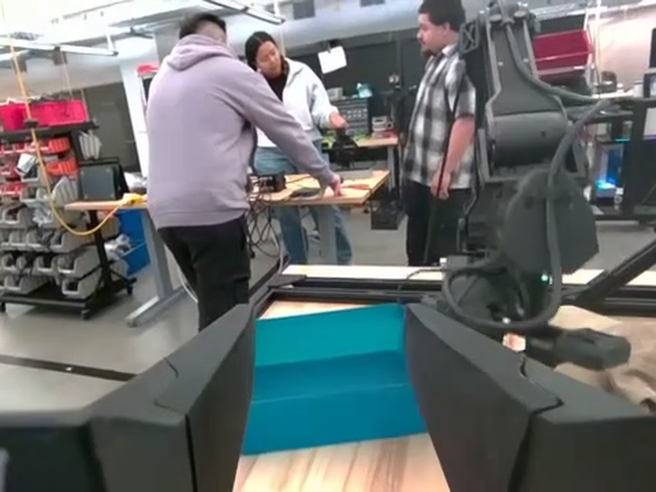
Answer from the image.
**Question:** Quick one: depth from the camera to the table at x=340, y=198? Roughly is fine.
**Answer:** 2.0 metres

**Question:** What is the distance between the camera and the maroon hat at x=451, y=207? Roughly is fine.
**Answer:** No maroon hat in view

